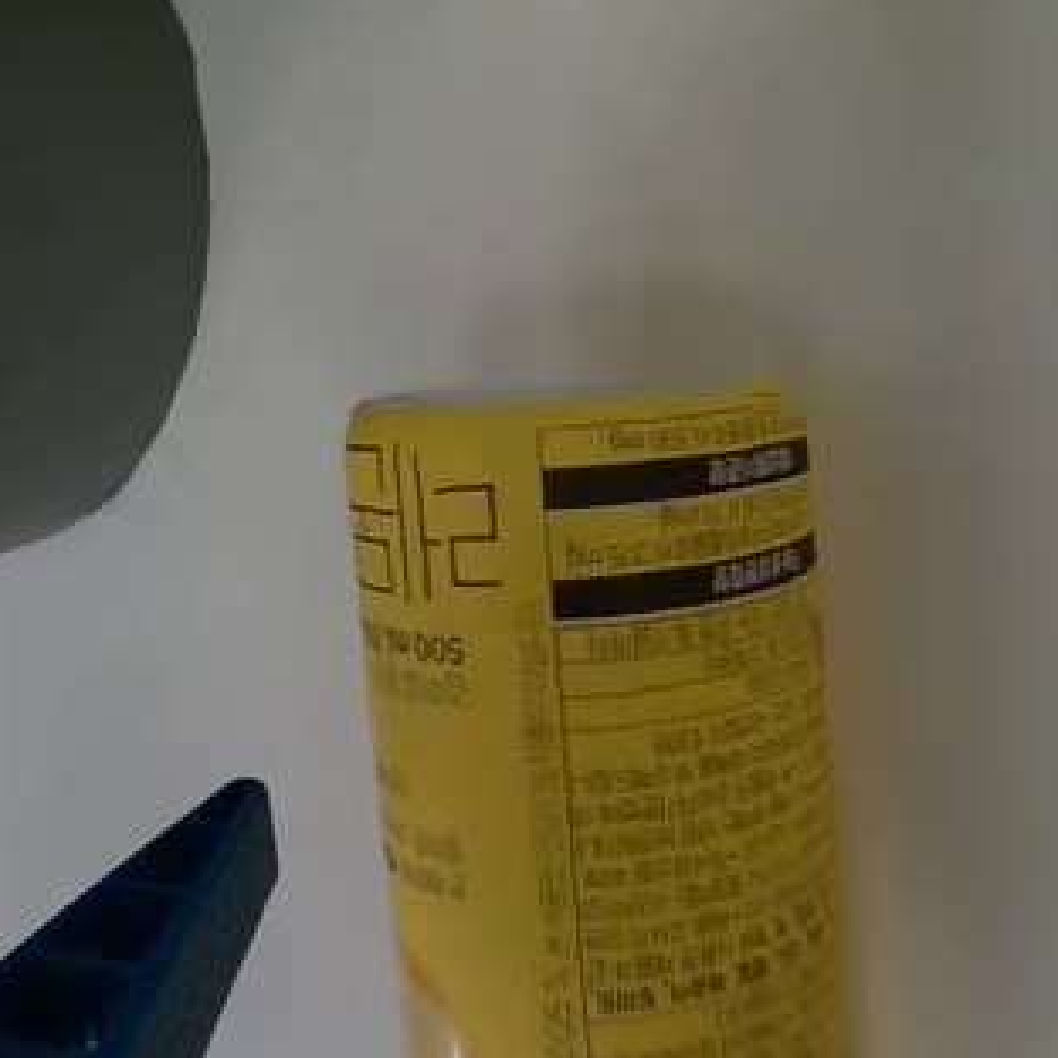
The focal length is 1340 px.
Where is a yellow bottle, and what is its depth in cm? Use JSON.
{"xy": [598, 730], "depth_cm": 15.9}
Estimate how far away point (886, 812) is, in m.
0.21
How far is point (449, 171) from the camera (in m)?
0.24
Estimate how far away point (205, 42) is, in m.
0.26
